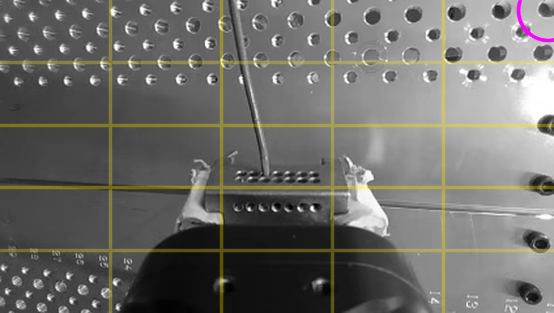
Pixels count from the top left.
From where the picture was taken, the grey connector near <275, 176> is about 12.5 centimeters away.
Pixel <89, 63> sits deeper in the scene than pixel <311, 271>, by 17.2 centimeters.
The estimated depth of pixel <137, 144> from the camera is 25.3 centimeters.
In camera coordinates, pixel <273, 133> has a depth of 22.9 centimeters.
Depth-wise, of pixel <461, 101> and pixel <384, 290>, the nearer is pixel <384, 290>.
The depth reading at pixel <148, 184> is 25.7 centimeters.
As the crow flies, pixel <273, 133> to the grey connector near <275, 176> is 10.6 centimeters.
